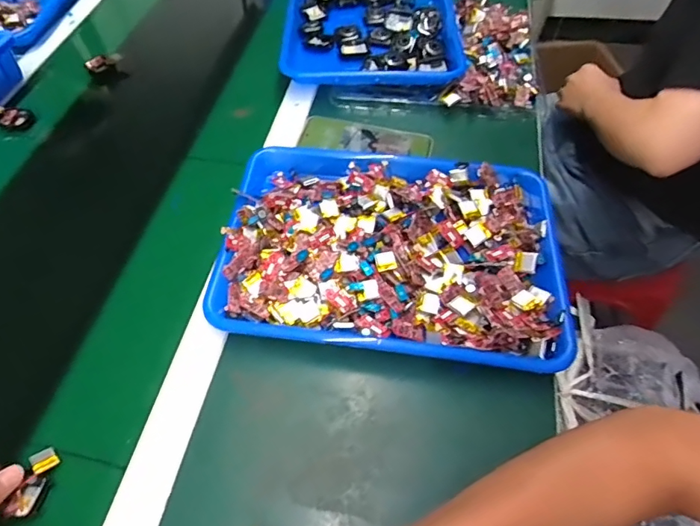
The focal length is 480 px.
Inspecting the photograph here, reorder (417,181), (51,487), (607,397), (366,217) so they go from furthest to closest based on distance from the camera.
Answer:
(607,397) → (417,181) → (366,217) → (51,487)

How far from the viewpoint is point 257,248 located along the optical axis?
1.507 feet

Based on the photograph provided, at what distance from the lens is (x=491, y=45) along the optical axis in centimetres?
71.6

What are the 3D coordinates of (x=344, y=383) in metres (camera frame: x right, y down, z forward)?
(-0.006, 0.107, 0.420)

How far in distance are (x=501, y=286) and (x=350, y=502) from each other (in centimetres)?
24.7

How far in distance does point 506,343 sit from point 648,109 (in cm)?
39.0

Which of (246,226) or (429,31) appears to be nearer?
(246,226)

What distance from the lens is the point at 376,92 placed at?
0.665 metres

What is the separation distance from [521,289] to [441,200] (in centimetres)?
12.3

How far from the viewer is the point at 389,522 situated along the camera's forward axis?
364 millimetres

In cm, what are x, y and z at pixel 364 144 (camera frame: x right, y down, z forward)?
(1.5, -14.4, 59.4)

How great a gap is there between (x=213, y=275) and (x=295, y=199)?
140 millimetres

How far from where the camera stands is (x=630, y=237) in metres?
0.752

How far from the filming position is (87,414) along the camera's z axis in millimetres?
395

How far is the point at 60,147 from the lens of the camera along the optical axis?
3.882 feet

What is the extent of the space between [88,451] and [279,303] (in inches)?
8.09

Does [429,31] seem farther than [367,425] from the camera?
Yes

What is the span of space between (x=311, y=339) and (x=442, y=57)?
18.15 inches

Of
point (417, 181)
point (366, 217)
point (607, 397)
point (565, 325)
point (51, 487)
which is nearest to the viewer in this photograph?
point (51, 487)

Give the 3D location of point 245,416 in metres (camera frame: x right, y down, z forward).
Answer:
(-0.091, 0.132, 0.399)

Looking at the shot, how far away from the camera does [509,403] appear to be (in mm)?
413

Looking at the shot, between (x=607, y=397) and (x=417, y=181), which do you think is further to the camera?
(x=607, y=397)

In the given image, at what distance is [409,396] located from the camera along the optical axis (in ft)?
1.377
